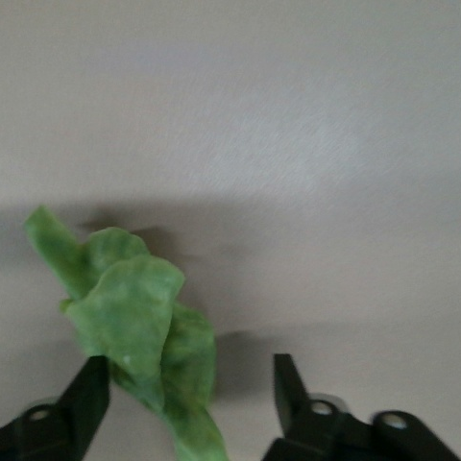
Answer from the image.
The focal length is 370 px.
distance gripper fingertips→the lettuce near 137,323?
41 millimetres
